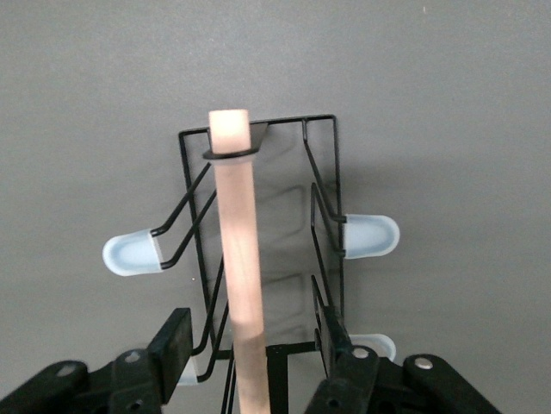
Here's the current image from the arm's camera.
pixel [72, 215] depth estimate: 12 inches
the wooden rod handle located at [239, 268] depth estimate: 5 inches
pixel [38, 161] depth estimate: 11 inches
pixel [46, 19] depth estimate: 10 inches
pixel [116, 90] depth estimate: 11 inches
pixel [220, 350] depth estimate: 13 inches
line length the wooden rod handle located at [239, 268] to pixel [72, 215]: 10 inches
